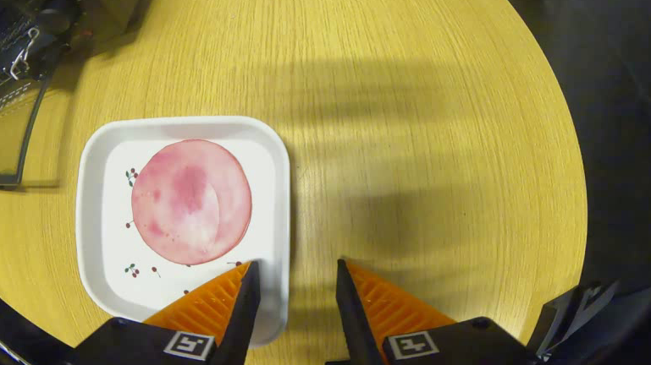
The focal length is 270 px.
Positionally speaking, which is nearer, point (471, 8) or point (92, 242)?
point (92, 242)

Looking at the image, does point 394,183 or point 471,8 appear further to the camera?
point 471,8

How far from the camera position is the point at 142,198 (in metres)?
0.145

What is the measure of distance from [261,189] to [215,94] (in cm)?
8.0

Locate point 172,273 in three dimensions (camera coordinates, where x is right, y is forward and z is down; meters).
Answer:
(-0.092, 0.140, 0.068)

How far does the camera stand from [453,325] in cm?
7.6

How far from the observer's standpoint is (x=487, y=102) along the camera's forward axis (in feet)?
0.527

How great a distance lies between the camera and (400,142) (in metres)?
0.153

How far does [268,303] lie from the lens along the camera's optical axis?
5.47 inches

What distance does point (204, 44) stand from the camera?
168 mm

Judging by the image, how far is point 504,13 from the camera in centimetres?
18.4

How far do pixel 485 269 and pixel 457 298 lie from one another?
27mm

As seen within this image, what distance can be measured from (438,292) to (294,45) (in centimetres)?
20.8

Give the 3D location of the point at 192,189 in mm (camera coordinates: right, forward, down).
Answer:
(-77, 147, 6)

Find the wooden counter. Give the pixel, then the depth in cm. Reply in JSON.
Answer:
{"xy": [398, 99], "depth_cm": 16.0}

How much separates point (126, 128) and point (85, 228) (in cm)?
9.0

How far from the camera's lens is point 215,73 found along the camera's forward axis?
163mm

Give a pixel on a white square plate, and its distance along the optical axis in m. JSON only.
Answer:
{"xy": [101, 216], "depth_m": 0.143}
